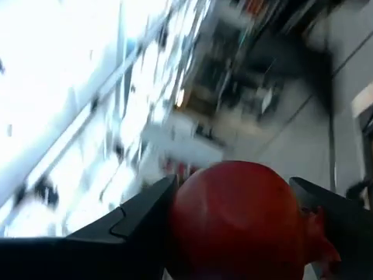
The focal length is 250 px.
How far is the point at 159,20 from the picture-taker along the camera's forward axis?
4284 mm

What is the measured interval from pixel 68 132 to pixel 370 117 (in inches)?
147.87

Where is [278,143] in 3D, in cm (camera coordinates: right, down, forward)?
(129.0, 4.9, 340.9)

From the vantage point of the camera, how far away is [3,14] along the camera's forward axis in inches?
90.11

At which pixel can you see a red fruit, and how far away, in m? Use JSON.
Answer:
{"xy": [234, 218], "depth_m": 0.071}

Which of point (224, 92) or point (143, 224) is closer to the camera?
point (143, 224)

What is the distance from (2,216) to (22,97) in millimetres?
1521

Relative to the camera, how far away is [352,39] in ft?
8.29

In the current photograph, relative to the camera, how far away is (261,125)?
4511 millimetres

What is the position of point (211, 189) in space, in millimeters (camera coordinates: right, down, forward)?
(8, 16, 79)

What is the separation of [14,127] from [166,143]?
280.3cm

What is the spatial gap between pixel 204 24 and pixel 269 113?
6.449 feet

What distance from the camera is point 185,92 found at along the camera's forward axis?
491.2 centimetres

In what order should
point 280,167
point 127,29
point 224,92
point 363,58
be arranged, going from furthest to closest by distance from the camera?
point 224,92 → point 127,29 → point 280,167 → point 363,58

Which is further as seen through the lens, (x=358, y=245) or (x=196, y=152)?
(x=196, y=152)

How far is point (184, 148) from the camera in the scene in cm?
534.1

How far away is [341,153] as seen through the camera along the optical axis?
1986mm

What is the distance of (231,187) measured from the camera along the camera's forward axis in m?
0.08
